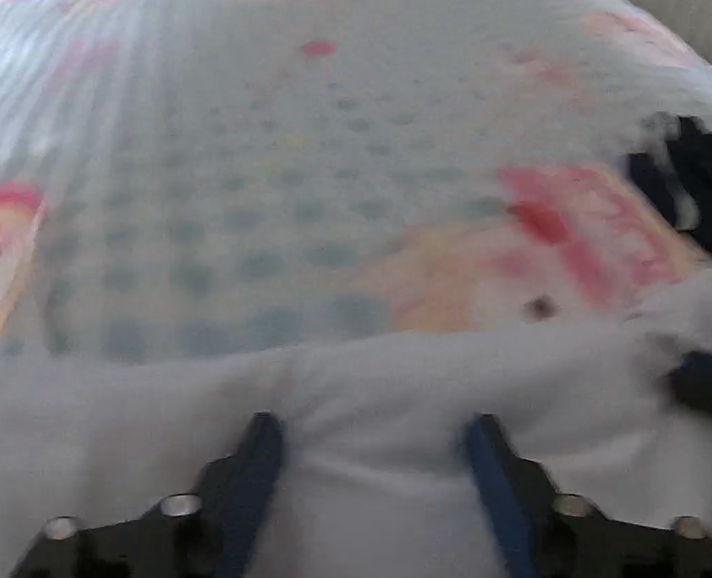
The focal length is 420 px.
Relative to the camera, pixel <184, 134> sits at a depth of 10 in.
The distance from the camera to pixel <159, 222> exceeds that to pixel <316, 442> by 3 in.
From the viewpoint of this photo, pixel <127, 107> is 10 in away.
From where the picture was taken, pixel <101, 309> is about 6 in away.
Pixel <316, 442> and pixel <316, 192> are 5 in apart.
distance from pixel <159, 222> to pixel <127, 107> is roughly 6 in
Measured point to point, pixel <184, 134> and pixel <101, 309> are 5 in apart.
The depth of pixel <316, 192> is 9 in.
